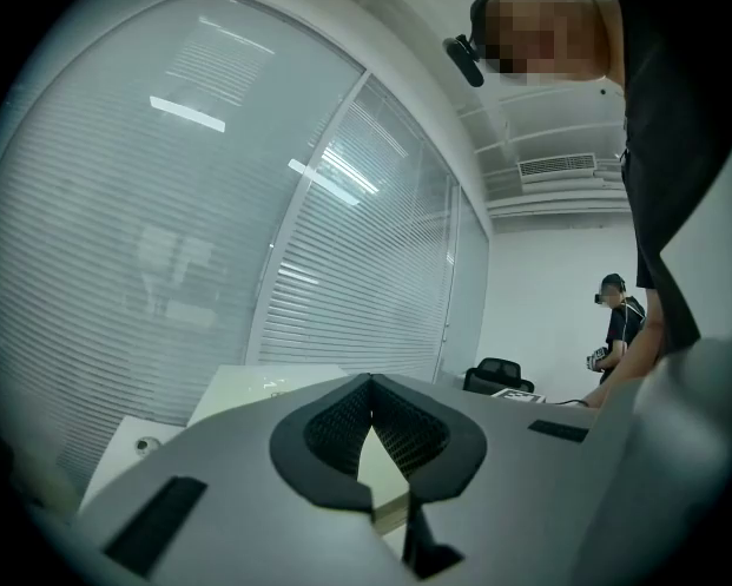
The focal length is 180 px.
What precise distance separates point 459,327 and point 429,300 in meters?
0.523

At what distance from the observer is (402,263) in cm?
77.9

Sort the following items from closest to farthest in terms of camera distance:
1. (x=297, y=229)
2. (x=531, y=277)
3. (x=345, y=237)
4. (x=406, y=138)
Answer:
(x=297, y=229)
(x=345, y=237)
(x=406, y=138)
(x=531, y=277)

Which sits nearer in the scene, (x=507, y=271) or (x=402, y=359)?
(x=402, y=359)

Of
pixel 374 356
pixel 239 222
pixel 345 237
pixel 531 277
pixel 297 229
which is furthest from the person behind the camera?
pixel 531 277

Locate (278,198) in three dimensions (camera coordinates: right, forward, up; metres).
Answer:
(-0.239, 0.423, 0.258)

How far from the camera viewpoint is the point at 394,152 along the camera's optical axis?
2.357 ft

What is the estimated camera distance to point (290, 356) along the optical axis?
479 mm

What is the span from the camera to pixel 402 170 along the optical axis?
760mm

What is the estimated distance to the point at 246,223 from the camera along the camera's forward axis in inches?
14.83

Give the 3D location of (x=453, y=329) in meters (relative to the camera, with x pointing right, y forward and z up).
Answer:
(0.620, 1.178, -0.262)

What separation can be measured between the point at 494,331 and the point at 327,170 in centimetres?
208.3

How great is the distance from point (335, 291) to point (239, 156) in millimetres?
479

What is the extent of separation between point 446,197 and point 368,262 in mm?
884

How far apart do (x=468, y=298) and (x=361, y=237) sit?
3.893ft

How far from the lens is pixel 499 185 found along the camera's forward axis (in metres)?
1.805

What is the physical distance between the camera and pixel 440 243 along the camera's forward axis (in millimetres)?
1012

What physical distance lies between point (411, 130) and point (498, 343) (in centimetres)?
206.1

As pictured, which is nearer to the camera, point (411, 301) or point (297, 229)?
point (297, 229)

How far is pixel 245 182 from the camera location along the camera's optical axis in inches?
14.09

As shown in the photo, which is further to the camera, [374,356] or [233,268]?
[374,356]

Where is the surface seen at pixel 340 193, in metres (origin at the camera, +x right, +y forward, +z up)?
(-0.088, 0.551, 0.336)

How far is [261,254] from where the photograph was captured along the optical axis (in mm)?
410
